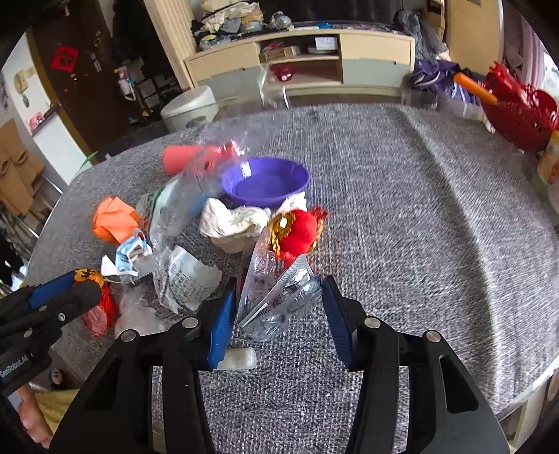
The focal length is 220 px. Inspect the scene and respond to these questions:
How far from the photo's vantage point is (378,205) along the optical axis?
16.7 centimetres

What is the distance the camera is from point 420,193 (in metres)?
0.17

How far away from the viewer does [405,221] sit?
0.15 metres

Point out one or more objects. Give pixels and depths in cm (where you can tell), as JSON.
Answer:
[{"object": "small white roll", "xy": [237, 359], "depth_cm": 11.2}, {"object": "white rag", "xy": [234, 219], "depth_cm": 12.9}, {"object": "silver blister pack", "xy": [279, 293], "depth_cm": 9.9}, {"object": "red plush toy", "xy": [297, 234], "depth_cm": 13.4}, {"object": "crumpled printed paper", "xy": [184, 279], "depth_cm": 13.2}, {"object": "clear bag", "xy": [217, 167]}]

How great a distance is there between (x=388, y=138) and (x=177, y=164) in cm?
25.0

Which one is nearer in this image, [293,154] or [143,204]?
[143,204]

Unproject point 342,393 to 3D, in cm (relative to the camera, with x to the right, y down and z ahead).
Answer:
(3.7, 9.7, 9.7)

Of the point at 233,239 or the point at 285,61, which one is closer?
the point at 233,239

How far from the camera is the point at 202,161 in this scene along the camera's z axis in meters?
0.22

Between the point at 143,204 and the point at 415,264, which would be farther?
the point at 143,204

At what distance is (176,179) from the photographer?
209 mm

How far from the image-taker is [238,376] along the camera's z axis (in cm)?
11.3

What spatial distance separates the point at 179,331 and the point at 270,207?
4.21 inches

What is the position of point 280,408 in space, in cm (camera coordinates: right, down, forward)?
(0.1, 10.8, 9.7)

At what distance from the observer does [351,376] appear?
3.99 inches

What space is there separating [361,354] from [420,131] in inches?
10.75

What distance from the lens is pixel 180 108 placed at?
911 mm

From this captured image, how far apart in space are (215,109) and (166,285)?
0.37m
